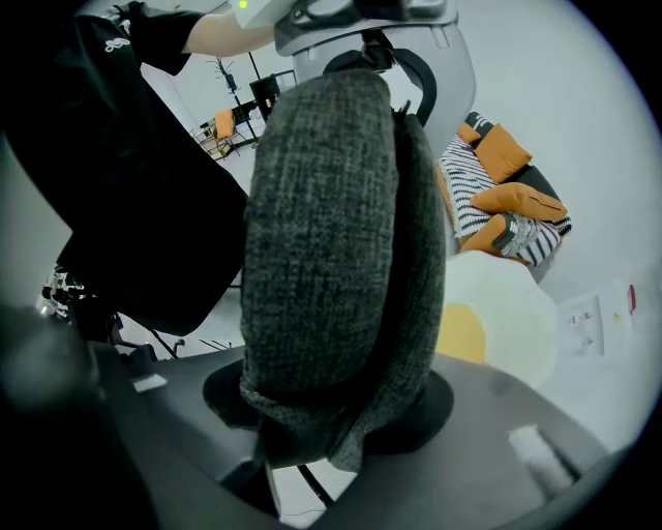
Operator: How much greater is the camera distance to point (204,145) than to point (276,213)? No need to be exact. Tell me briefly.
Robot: Around 83 in deeper.
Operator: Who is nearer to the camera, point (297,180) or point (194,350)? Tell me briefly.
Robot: Point (297,180) is nearer the lens.
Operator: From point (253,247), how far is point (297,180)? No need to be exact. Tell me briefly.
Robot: I'd say 1 in.
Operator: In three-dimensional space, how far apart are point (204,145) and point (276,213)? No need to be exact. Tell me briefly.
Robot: Around 160 in.
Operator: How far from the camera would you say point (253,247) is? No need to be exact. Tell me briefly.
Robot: 2 in.
